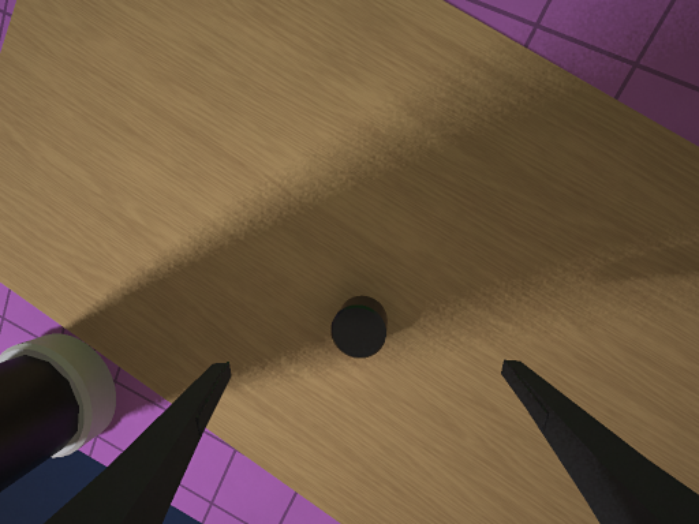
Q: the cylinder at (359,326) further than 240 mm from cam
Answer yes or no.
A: no
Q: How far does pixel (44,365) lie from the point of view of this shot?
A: approximately 208 mm
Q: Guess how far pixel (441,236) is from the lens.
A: approximately 178 mm
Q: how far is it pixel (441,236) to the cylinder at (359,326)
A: approximately 72 mm
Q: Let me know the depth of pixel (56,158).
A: approximately 212 mm
